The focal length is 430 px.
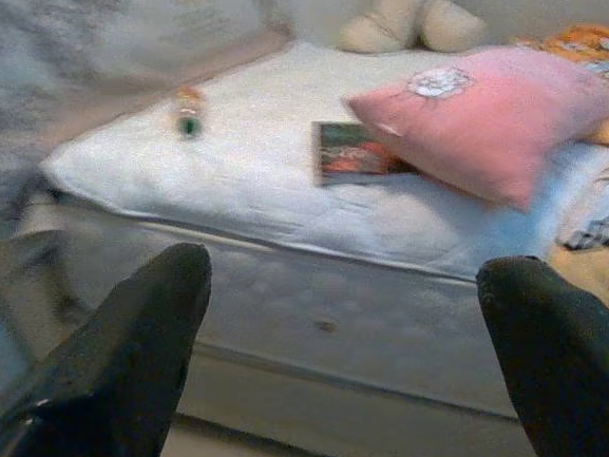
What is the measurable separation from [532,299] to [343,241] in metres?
0.514

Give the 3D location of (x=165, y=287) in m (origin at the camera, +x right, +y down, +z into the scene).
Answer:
(-0.026, 0.011, 0.079)

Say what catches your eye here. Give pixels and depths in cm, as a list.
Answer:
- bottle [188,112]: 79.4 cm
- book [354,151]: 67.3 cm

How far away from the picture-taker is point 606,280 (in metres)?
0.482

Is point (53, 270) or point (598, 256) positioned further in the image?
point (53, 270)

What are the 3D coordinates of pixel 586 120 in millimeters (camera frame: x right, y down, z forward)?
(398, -152, 595)

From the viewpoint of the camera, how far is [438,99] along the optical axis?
21.16 inches

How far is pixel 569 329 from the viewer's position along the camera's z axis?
0.221 ft

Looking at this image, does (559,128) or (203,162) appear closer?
(559,128)

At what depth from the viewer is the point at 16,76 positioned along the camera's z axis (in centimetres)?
74.9

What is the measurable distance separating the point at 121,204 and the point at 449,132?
1.697 ft

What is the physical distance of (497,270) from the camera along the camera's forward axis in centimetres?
9.0

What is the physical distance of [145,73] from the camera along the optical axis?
3.352 ft

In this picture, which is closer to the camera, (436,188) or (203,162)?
(436,188)

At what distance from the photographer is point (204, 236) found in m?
0.676

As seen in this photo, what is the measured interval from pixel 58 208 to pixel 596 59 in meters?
1.331

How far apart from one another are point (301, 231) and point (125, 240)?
0.323 metres

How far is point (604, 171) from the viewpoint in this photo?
0.550 metres
